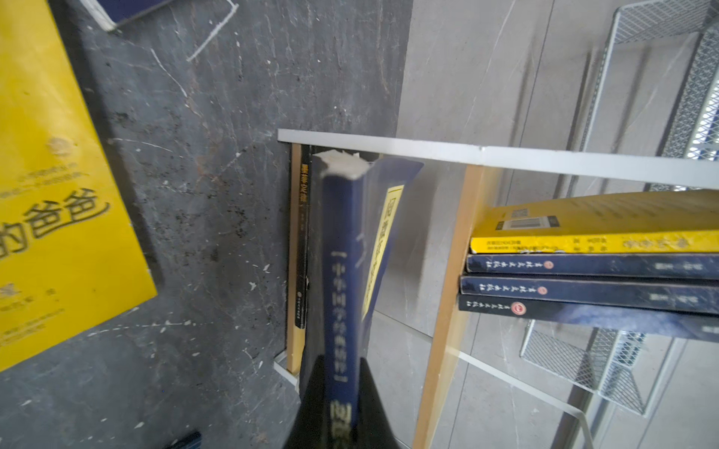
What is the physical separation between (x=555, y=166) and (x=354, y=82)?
0.302m

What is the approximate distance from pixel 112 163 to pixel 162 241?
0.063 meters

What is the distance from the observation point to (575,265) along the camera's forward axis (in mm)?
158

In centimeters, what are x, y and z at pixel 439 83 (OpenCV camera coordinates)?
(18.9, -26.0, 49.1)

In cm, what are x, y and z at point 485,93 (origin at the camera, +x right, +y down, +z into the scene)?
(25.9, -22.5, 45.7)

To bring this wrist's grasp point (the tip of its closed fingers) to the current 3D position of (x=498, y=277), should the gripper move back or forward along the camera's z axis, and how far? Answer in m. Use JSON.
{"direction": "forward", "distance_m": 0.082}

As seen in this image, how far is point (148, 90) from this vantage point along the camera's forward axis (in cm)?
18.1

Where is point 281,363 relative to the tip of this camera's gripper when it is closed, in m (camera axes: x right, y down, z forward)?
(-0.086, 0.132, 0.262)

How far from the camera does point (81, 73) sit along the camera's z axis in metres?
0.154

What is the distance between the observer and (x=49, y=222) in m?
0.145

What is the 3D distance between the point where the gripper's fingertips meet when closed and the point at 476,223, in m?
0.160

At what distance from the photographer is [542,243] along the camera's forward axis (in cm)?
16.7

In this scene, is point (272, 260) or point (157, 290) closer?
point (157, 290)

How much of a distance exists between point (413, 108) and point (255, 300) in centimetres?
45.6

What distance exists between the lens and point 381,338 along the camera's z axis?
0.649 meters

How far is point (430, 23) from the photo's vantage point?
48.2cm

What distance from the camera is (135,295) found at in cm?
18.3

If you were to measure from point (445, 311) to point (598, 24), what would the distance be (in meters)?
0.482

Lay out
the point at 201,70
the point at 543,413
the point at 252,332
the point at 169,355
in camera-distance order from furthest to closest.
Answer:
the point at 543,413 → the point at 252,332 → the point at 169,355 → the point at 201,70

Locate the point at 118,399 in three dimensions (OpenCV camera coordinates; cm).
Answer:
(-18.3, 13.3, 20.4)

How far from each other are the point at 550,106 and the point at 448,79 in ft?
0.568

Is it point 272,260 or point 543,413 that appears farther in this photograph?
point 543,413

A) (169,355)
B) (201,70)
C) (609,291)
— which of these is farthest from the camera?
(169,355)

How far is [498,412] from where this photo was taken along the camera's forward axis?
1.705 feet

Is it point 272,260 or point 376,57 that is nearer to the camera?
point 272,260

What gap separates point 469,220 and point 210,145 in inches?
8.72

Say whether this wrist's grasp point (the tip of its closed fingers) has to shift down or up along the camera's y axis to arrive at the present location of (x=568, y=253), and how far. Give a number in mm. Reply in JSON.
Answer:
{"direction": "up", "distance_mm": 34}
